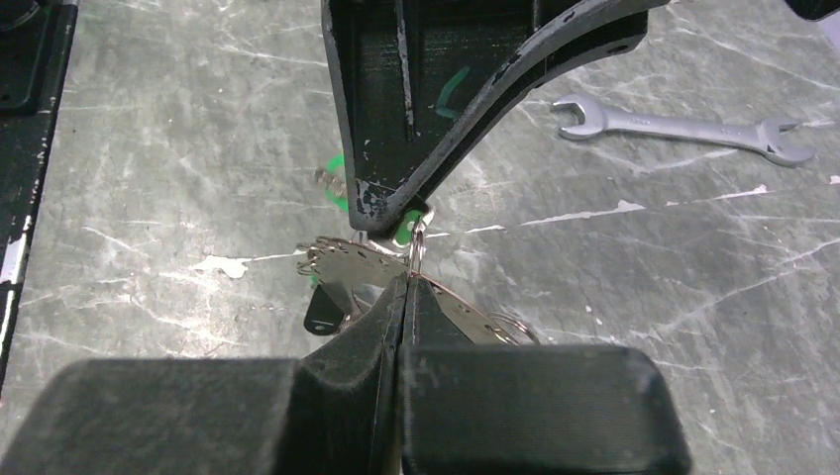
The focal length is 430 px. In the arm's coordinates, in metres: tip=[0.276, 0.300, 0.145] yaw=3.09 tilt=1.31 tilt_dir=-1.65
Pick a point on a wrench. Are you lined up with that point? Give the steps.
Wrench: pixel (757, 138)
Spot straight below the gripper: (400, 356)
Offset right in the picture ≈ 0.297 m
Offset up in the picture ≈ 0.183 m
Picture right, in the arm's axes = (cos(yaw), sin(yaw)) = (cos(3.09), sin(3.09)) = (-0.999, 0.052)
Picture up, in the arm's axes = (-sin(yaw), cos(yaw)) = (-0.052, -0.999)
Move = offset right · picture right + offset up · picture up = 0.297 · (-0.999, 0.052) + 0.183 · (-0.052, -0.999) = (-0.306, -0.167) m
Target = tip + move = (0.276, 0.300) + (-0.306, -0.167) = (-0.030, 0.133) m
Length of the move = √((-0.306)² + (-0.167)²) = 0.349 m
Lined up (within 0.02 m)? 0.349 ≥ 0.02, so no
